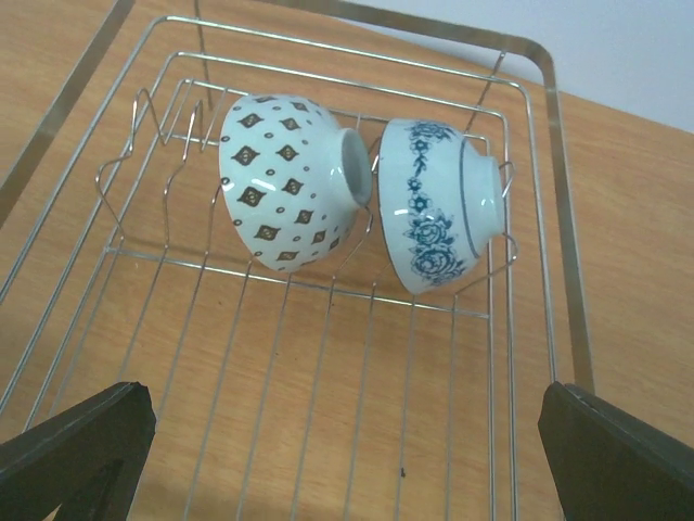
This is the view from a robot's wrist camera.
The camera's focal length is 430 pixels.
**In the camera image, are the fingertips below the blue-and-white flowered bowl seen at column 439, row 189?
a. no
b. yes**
b. yes

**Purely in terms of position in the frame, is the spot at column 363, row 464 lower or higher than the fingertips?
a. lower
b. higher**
a. lower

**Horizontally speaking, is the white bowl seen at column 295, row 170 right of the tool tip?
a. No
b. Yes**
a. No

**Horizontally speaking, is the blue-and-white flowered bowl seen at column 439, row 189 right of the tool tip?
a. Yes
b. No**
a. Yes

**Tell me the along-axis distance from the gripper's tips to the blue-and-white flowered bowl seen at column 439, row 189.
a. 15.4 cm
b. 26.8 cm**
a. 15.4 cm

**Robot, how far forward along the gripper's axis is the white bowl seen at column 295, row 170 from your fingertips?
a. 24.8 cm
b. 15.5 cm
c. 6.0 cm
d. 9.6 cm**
b. 15.5 cm

